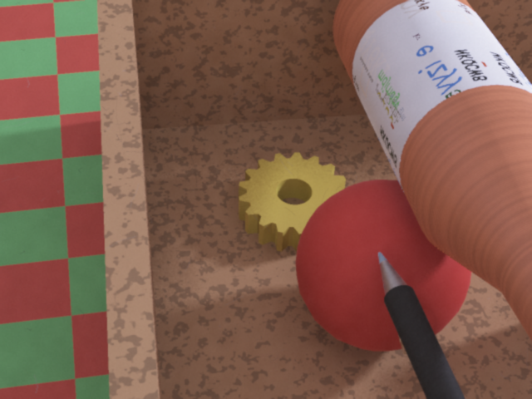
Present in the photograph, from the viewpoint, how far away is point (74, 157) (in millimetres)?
501

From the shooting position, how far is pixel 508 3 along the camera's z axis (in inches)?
19.04

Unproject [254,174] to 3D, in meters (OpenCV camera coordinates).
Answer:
(-0.005, -0.012, 0.474)

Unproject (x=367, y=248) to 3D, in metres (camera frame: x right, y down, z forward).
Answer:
(0.038, 0.018, 0.378)

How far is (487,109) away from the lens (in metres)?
0.34

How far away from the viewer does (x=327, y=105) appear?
0.52 metres

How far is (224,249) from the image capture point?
0.46 m

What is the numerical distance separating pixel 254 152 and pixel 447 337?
0.451 ft

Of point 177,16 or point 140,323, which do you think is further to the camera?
point 177,16

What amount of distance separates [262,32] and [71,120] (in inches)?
4.47

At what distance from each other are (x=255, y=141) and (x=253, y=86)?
2.8cm

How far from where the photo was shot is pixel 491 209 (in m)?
0.32

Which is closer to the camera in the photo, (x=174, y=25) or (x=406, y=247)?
(x=406, y=247)

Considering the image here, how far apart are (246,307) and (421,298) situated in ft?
0.29

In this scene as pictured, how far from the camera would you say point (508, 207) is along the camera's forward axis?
315 millimetres

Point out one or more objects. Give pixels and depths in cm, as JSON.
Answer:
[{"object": "gear", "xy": [280, 186], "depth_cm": 47.4}]

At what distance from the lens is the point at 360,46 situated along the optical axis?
41.7 cm

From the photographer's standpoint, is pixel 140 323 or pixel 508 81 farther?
pixel 508 81
